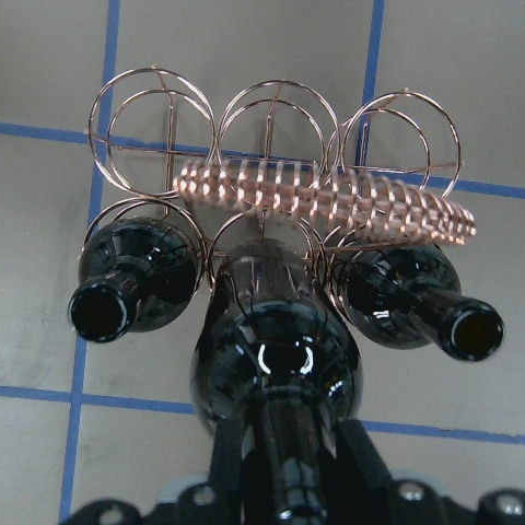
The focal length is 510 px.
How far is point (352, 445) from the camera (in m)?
0.137
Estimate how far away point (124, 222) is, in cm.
30.5
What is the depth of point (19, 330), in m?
0.459
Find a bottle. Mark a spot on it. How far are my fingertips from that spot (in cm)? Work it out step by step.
Where the fingertips would meet: pixel (290, 449), depth: about 16.0 cm
Bottle: pixel (138, 263), depth: about 27.4 cm
Forward = object depth - fingertip depth = 27.4 - 16.0 = 11.4 cm
Right of the fingertips: about -7.5 cm
Down from the fingertips: about -5.8 cm
Distance = sqrt(forward^2 + right^2 + down^2) = sqrt(11.4^2 + (-7.5)^2 + (-5.8)^2) = 14.8 cm
